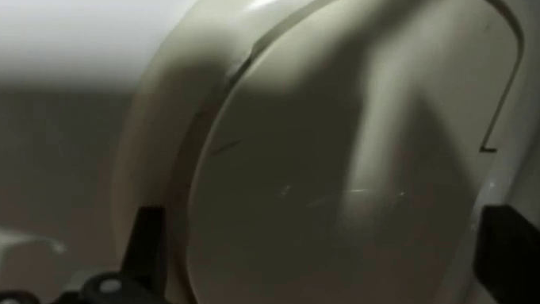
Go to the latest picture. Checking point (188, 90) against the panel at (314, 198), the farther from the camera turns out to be the panel at (314, 198).
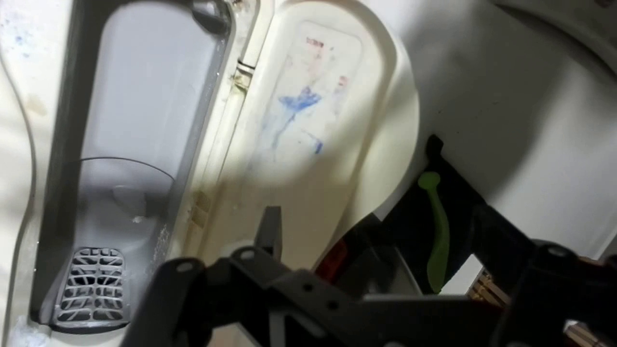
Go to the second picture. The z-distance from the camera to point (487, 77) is 317 mm.
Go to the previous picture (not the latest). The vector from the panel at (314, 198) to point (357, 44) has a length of 49 mm.
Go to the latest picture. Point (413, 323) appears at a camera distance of 87 mm.
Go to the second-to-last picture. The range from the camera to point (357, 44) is 164 mm.
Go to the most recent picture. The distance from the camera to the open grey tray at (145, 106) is 231 mm.
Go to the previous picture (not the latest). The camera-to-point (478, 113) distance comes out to 199 mm.
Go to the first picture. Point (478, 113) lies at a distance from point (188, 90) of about 101 mm.
